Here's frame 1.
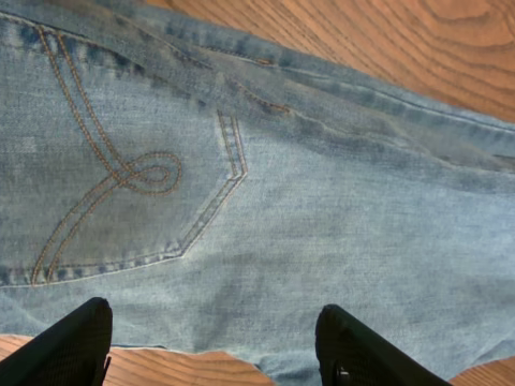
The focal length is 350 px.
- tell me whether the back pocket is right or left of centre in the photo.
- left
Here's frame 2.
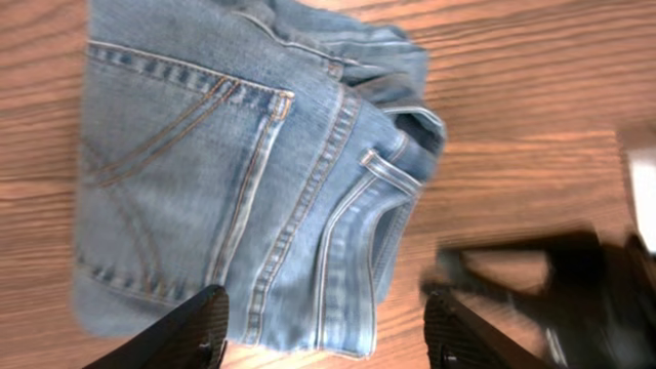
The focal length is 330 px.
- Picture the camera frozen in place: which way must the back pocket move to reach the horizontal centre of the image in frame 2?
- right
